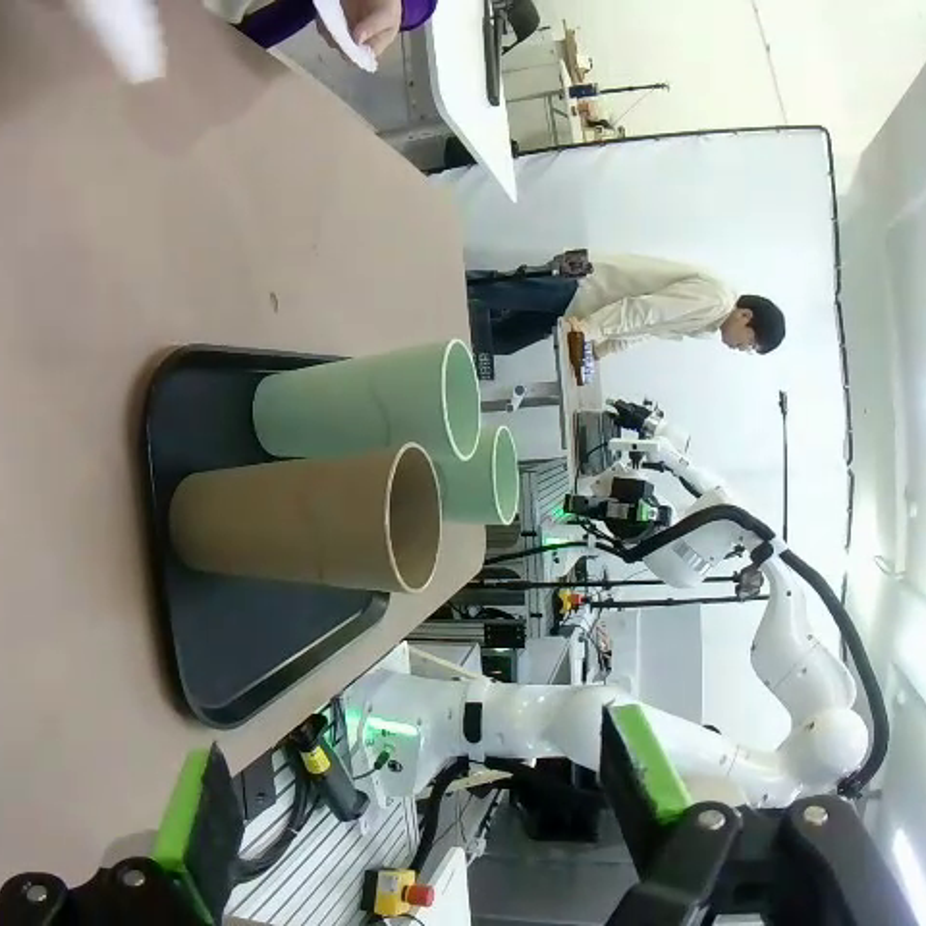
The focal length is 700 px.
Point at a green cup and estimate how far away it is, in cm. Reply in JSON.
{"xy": [417, 394], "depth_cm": 45.9}
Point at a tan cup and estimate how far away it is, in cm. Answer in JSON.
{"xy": [348, 521], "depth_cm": 37.1}
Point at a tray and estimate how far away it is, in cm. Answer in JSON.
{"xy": [240, 637], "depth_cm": 49.0}
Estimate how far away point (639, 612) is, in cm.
258.4
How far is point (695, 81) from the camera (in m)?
3.670
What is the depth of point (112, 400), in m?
0.382
